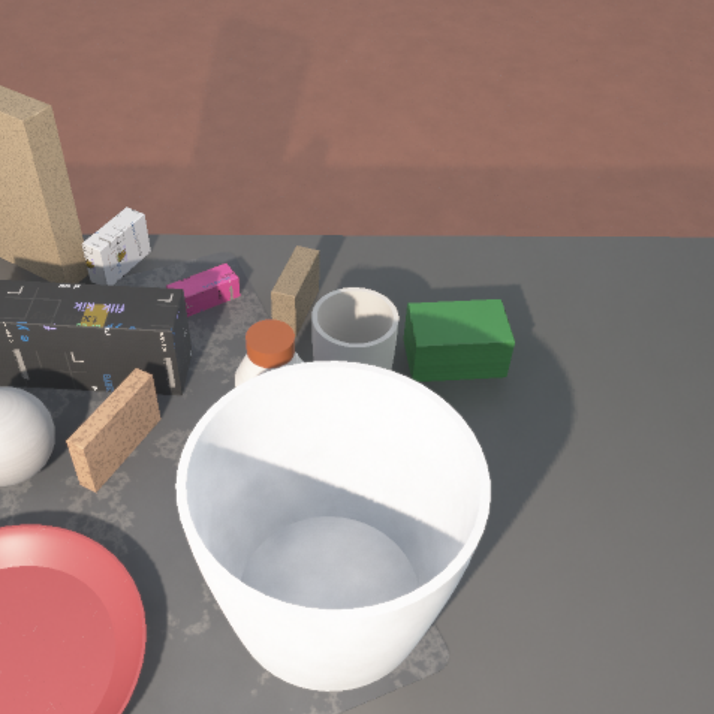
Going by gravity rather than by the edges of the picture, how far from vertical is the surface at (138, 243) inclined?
0 deg
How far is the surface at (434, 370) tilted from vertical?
0 deg
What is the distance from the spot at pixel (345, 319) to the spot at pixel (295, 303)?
40mm
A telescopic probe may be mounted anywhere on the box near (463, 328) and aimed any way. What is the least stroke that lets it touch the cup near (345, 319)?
13mm
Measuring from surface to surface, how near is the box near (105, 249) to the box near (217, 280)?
55mm
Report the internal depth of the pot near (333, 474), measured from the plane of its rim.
125mm
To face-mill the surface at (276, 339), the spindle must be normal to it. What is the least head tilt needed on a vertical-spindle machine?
0 deg
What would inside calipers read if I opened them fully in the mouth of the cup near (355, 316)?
56mm
